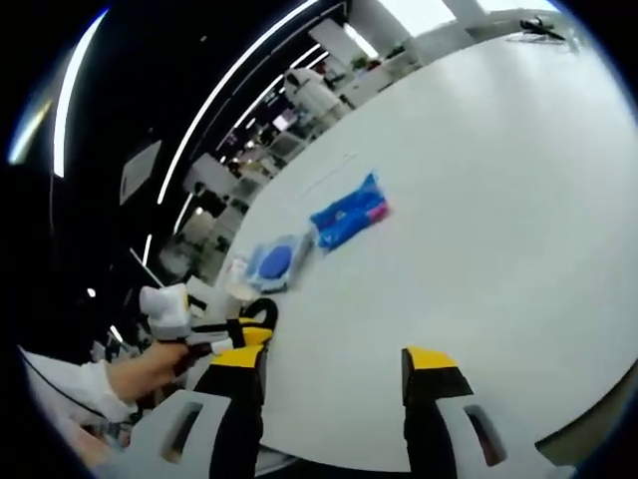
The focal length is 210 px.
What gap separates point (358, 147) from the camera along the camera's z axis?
0.506m

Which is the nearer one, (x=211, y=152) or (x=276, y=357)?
(x=276, y=357)

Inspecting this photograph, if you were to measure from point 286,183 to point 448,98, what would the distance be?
0.675 meters

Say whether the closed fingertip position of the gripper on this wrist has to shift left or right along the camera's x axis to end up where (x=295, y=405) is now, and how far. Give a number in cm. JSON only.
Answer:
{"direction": "left", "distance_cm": 5.1}

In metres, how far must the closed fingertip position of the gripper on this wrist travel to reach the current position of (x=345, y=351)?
0.089

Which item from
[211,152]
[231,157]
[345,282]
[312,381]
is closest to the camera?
[312,381]

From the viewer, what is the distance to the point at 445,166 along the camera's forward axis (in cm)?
24.5

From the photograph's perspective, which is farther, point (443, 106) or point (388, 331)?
point (443, 106)

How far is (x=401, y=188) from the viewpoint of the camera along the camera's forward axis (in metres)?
0.288

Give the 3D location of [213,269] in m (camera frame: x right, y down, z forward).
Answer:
(-2.759, 0.486, 4.461)

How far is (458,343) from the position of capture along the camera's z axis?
0.425ft

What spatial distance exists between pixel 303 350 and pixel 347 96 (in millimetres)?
3239

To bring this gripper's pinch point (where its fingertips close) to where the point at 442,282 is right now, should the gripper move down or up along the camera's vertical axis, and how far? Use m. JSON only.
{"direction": "up", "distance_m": 0.025}

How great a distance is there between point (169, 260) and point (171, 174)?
2191mm

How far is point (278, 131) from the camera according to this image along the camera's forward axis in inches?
115.07

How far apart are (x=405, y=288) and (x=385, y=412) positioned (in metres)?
0.119

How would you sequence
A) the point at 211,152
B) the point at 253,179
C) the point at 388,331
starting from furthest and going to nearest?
1. the point at 211,152
2. the point at 253,179
3. the point at 388,331

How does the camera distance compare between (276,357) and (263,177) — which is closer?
(276,357)

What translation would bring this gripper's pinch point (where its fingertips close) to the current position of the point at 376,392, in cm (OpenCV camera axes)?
(2.9, 6.9, 2.2)

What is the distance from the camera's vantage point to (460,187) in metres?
0.209

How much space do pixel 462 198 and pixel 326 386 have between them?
0.830 feet

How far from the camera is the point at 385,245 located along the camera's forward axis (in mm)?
248

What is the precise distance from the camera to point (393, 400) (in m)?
0.136

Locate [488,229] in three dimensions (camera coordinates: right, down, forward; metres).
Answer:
(0.151, -0.019, 0.158)

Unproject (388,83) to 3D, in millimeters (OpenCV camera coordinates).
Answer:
(893, -2547, 2402)

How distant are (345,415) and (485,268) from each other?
0.183 meters

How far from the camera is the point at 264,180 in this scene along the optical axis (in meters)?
2.810
